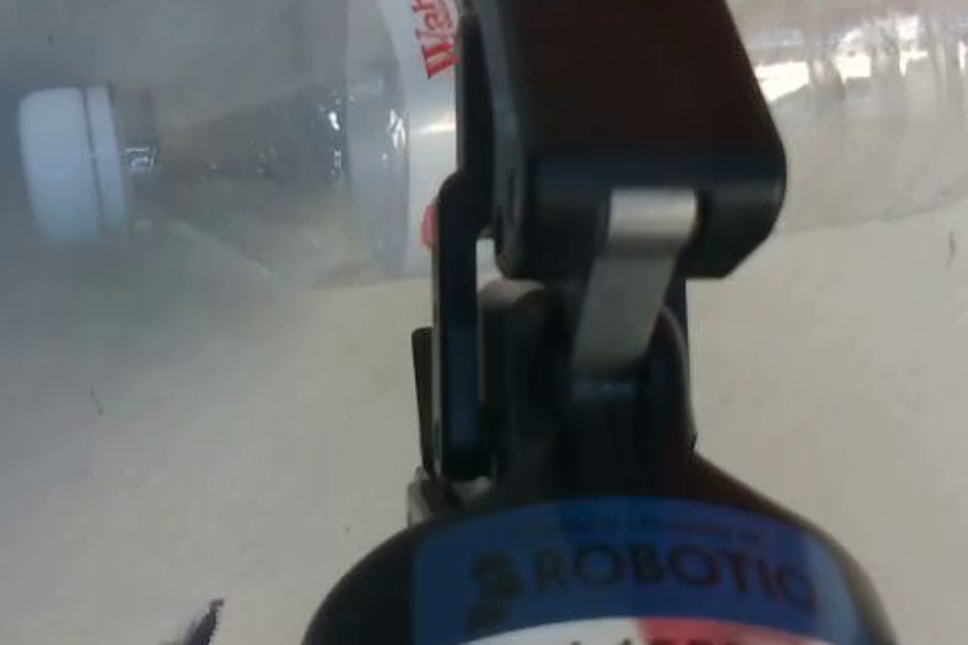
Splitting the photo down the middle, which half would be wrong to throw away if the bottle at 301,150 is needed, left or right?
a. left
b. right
a
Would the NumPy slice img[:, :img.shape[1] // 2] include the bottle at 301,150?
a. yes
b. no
a
